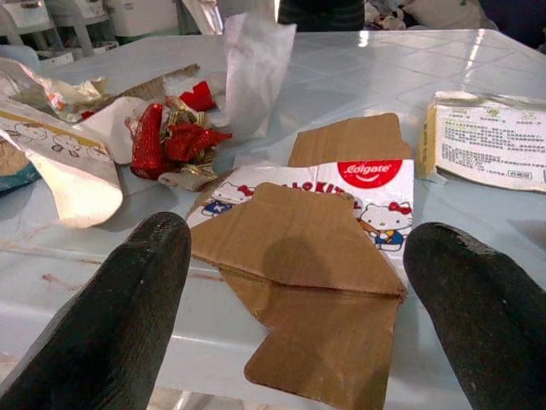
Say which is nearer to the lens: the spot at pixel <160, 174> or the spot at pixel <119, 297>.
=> the spot at pixel <119, 297>
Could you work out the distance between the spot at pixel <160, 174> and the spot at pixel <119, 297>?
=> 16.2 cm
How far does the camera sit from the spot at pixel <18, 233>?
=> 18.5 cm
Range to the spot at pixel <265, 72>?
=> 25.6 cm
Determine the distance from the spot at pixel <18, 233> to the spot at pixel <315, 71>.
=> 38.2 cm
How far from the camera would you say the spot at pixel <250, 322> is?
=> 13.2 cm
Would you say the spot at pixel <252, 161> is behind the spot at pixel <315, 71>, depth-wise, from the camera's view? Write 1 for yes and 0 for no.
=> 0
